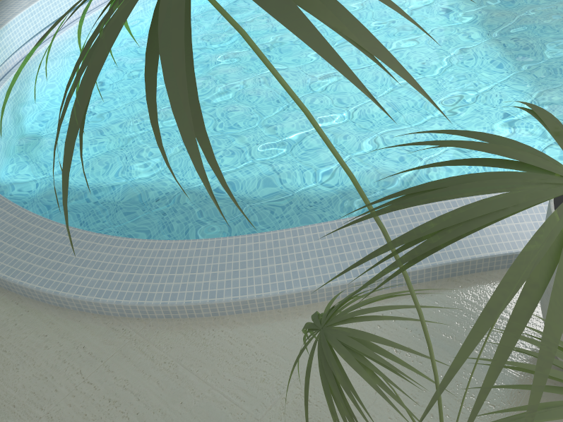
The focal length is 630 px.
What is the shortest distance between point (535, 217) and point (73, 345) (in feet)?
6.04

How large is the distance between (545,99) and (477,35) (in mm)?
892

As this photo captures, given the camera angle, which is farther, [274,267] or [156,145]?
[156,145]

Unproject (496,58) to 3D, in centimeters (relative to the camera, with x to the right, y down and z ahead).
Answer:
(140, -99, 404)

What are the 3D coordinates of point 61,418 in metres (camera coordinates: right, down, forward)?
(-0.74, 0.70, 2.12)

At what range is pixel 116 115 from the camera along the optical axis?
13.4 ft

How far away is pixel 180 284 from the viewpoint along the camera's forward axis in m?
2.41

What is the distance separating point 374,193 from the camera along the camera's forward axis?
126 inches

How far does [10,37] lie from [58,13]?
58cm

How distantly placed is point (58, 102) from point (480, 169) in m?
2.84

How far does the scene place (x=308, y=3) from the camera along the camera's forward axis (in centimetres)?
51

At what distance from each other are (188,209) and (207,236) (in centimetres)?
25

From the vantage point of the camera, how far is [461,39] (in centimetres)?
430

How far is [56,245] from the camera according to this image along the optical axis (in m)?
2.67

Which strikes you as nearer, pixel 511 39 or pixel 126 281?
pixel 126 281

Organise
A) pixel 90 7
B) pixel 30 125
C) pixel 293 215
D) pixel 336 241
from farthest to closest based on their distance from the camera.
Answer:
pixel 90 7
pixel 30 125
pixel 293 215
pixel 336 241

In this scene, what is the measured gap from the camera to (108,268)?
99.5 inches

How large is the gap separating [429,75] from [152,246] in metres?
2.27

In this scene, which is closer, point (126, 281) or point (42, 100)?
point (126, 281)

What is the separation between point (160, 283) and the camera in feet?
7.98

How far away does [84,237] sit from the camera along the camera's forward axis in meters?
2.69

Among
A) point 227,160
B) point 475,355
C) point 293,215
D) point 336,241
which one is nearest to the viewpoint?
point 475,355

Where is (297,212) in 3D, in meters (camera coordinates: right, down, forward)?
(0.08, 0.01, 3.16)
